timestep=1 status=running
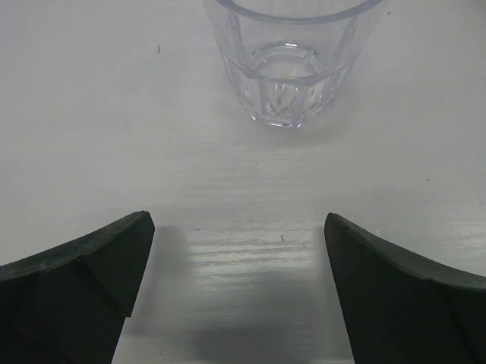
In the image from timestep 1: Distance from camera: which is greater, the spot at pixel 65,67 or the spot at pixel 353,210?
the spot at pixel 65,67

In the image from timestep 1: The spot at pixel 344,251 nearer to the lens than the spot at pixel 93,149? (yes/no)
yes

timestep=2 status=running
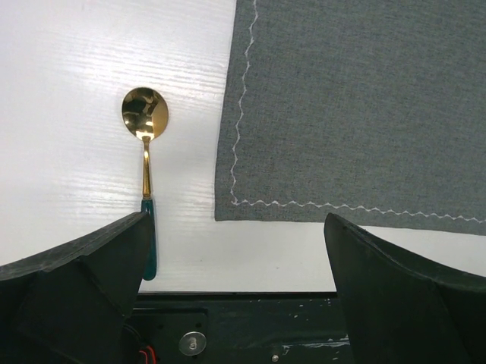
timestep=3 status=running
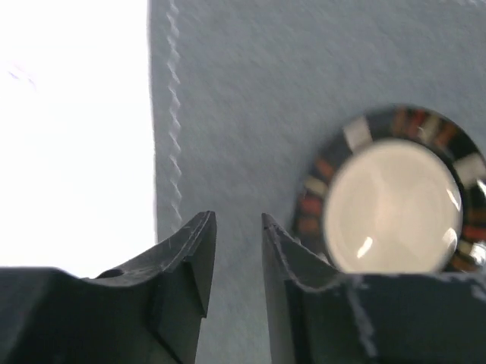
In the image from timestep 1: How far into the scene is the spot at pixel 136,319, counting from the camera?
~15.5 centimetres

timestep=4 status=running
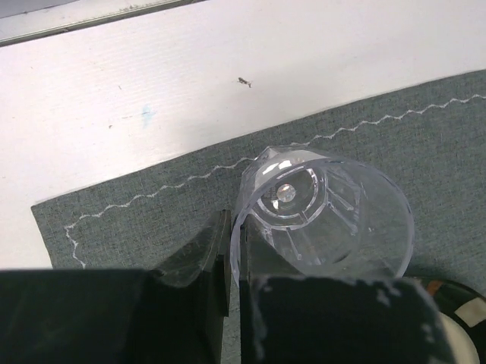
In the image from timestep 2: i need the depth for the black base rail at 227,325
~33.8 centimetres

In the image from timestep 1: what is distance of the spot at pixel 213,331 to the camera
~15.1 centimetres

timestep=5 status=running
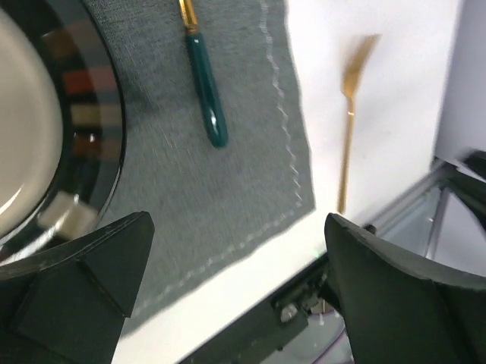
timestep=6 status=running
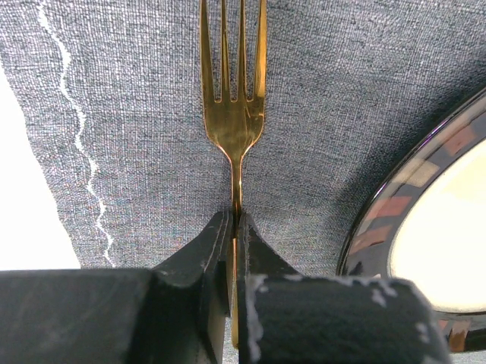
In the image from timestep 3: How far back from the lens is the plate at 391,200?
~30.7 centimetres

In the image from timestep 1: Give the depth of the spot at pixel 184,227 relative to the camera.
~16.9 centimetres

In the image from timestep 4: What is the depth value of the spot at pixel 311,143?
~25.9 centimetres

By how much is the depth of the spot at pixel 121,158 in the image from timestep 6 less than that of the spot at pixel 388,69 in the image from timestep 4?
13.5 centimetres

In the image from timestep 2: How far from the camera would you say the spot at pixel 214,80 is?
~28.1 centimetres

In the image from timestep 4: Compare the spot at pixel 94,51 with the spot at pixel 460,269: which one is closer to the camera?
the spot at pixel 94,51

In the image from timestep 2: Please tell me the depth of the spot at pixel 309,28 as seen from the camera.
~29.2 centimetres

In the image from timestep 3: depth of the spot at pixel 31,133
~25.0 centimetres

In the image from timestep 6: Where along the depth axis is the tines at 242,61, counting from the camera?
~10.6 centimetres

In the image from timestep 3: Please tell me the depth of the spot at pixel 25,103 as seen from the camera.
~24.8 centimetres

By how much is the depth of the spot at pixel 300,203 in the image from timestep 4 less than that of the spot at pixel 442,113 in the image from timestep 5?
26.2 centimetres

